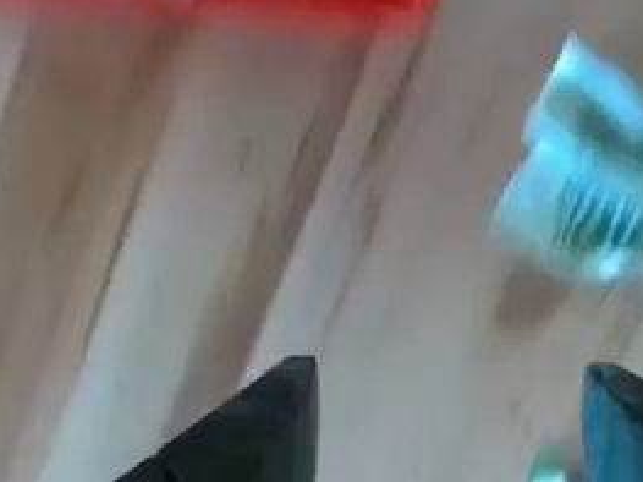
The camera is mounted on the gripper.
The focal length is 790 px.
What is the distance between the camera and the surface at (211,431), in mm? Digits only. 82
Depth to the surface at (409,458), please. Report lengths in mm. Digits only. 223
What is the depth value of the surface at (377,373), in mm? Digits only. 221
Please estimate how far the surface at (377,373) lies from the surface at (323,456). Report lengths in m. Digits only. 0.029
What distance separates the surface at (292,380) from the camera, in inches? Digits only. 3.9
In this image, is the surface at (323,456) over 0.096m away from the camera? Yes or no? yes
